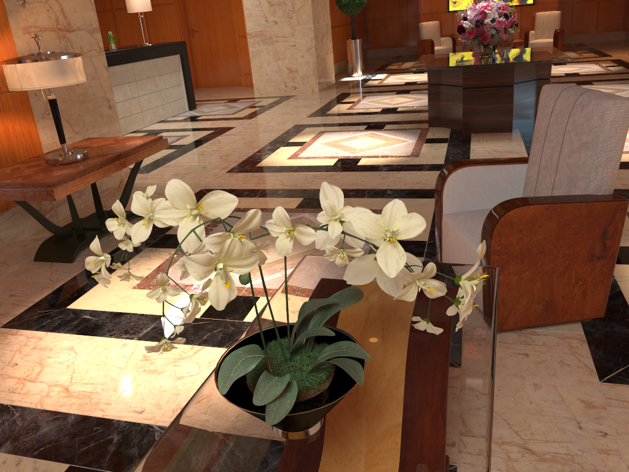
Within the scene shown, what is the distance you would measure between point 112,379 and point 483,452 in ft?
5.56

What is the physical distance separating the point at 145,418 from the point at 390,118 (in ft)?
19.0

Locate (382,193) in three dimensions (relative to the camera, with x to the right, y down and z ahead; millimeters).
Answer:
(540, -160, 4291)

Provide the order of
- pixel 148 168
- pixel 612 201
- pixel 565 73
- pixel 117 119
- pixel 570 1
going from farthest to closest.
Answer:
pixel 570 1
pixel 565 73
pixel 148 168
pixel 117 119
pixel 612 201

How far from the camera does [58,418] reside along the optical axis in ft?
6.87

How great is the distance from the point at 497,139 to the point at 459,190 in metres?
3.17

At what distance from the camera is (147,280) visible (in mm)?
3182

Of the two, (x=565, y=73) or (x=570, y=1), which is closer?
(x=565, y=73)

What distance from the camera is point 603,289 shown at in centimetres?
229

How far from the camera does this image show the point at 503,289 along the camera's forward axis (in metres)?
2.25

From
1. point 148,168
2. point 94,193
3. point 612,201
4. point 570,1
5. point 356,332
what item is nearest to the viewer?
point 356,332

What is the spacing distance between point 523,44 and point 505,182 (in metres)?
8.91

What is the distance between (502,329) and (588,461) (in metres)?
0.69

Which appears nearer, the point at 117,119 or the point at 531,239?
the point at 531,239

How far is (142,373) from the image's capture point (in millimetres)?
2323

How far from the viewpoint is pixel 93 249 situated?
1.07 m

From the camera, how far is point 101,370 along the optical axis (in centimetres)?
237

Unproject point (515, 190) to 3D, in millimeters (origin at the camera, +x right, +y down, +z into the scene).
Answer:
(1019, -119, 2767)

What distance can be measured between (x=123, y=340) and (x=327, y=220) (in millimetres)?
1946

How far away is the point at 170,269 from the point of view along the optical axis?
3.30 m

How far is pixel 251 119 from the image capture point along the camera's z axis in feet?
26.5

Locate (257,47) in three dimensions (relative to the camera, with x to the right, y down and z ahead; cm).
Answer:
(-107, -314, 1027)

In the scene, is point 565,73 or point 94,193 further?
point 565,73
